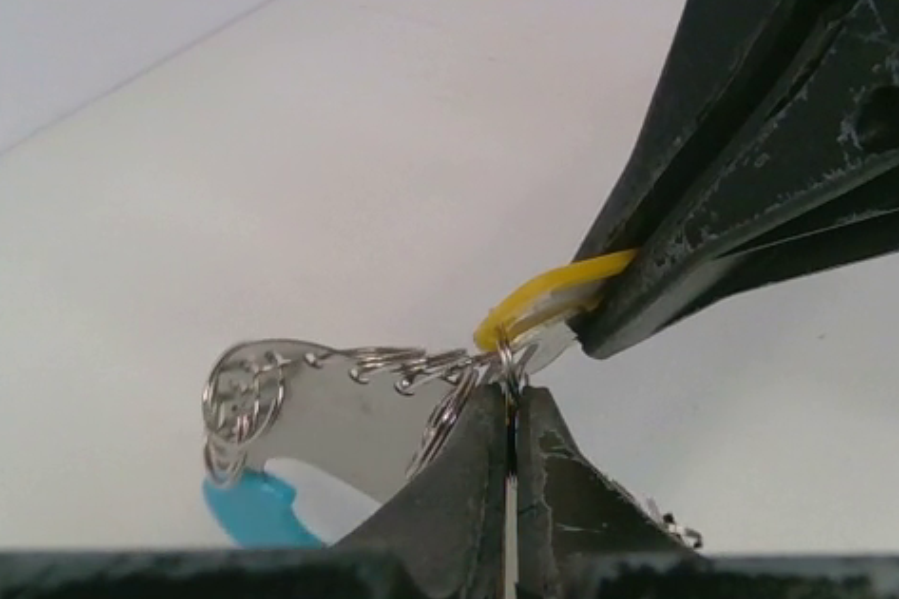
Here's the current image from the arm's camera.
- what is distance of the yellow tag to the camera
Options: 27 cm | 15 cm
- 15 cm
